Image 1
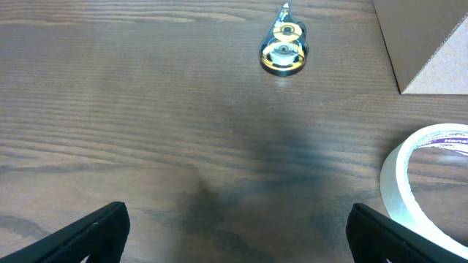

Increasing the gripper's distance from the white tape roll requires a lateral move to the left.
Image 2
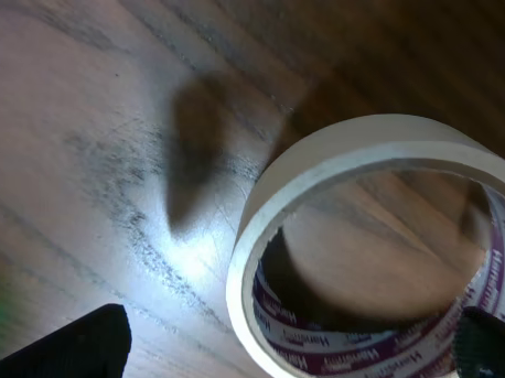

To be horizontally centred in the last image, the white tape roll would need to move left.
